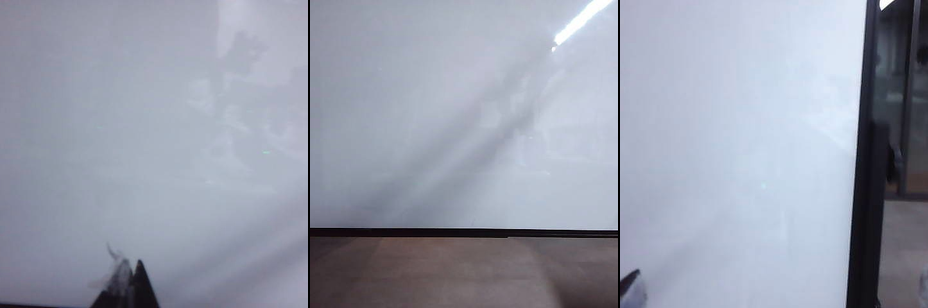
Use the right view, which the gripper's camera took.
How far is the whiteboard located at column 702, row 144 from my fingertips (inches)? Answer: From the end effector fingertips to the whiteboard located at column 702, row 144 it is 13.7 inches.
